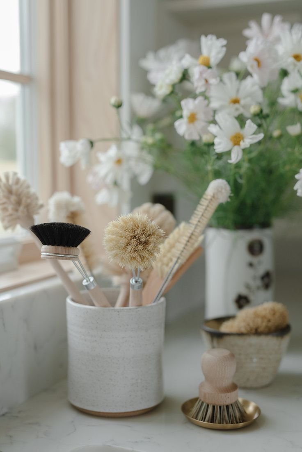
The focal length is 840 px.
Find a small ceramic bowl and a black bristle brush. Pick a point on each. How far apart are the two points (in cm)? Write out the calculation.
Small ceramic bowl: pixel (249, 352), depth ≈ 95.2 cm
Black bristle brush: pixel (68, 250), depth ≈ 79.6 cm
Difference in the image plane ≈ 22.3 cm
Depth difference = 95.2 - 79.6 = 15.6 cm
Distance = √(difference in the image plane² + depth difference²) = √(22.3² + 15.6²) = 27.2 cm
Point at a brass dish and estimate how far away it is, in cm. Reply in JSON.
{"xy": [246, 405], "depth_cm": 89.5}
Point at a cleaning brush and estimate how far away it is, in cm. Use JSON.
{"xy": [195, 228], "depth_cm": 88.6}
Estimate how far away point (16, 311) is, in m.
0.902
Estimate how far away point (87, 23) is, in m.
1.161
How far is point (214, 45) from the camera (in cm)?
92.6
